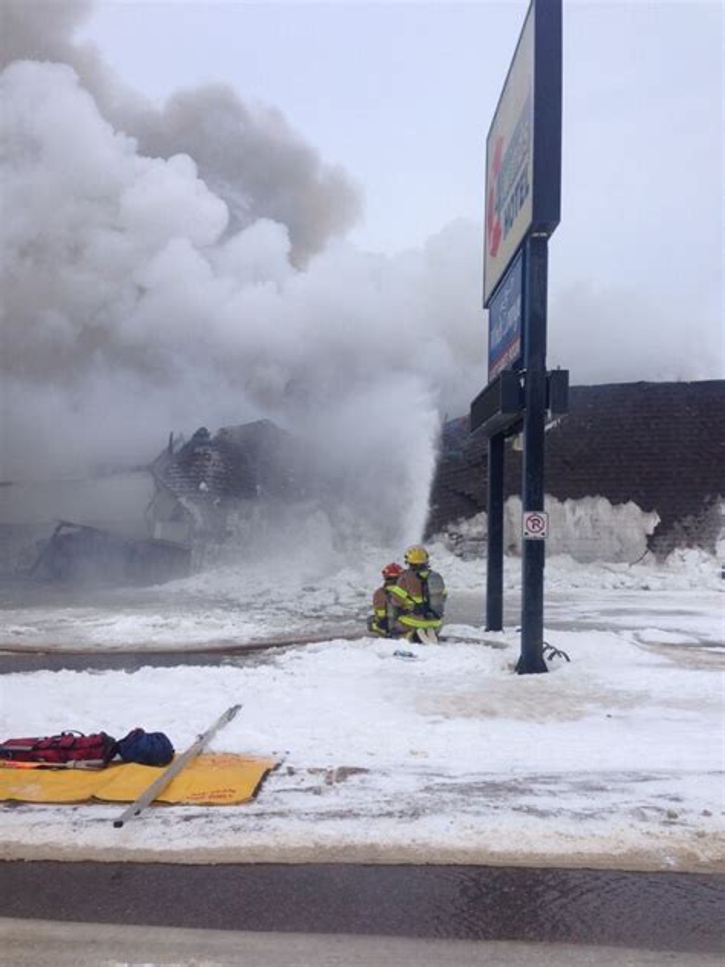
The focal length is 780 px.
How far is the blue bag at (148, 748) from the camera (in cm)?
412.1
